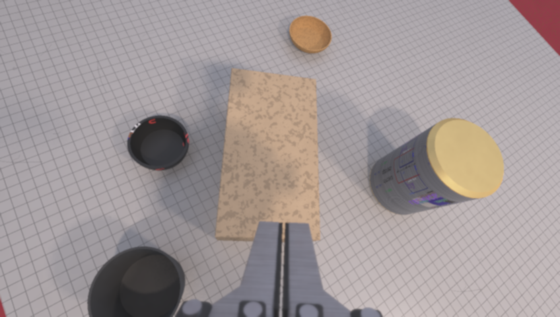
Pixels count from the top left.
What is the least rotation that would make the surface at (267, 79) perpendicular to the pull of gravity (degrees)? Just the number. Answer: 0
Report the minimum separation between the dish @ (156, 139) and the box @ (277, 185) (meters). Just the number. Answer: 0.038
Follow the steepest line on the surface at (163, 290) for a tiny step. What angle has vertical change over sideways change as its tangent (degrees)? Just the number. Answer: 0
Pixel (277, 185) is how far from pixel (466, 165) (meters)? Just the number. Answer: 0.160
